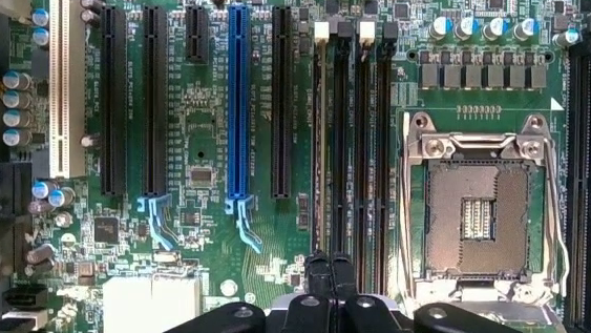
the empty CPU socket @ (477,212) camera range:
0.199 m
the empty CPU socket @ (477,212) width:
0.047 m
